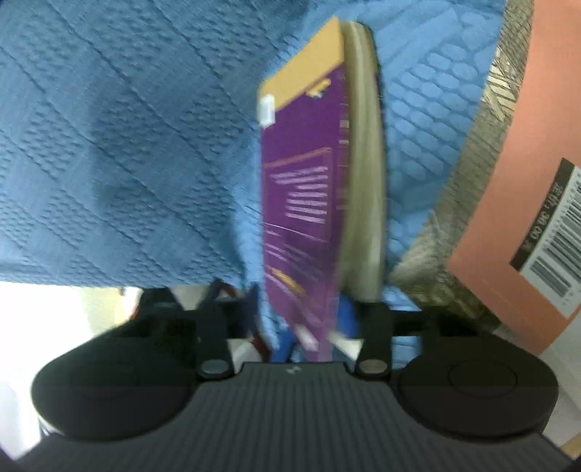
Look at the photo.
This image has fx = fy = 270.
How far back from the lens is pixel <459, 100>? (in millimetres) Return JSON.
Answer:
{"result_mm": 88}
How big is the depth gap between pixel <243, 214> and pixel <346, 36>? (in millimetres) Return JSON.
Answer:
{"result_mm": 171}
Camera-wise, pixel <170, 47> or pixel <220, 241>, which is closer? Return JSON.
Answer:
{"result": "pixel <170, 47>"}
